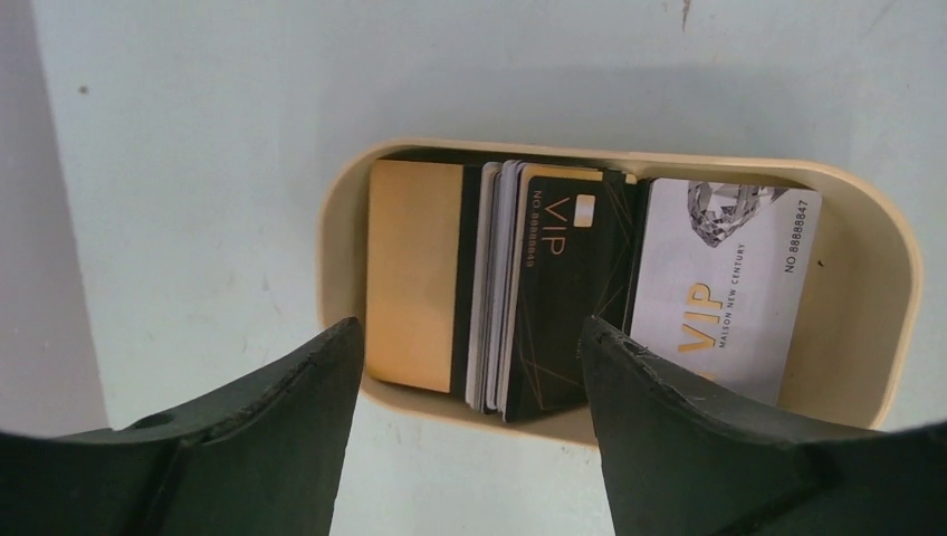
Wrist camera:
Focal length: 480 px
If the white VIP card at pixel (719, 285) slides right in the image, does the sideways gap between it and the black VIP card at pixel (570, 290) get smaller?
no
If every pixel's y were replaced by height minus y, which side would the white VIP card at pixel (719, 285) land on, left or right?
right
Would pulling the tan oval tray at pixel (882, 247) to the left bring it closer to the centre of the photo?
yes
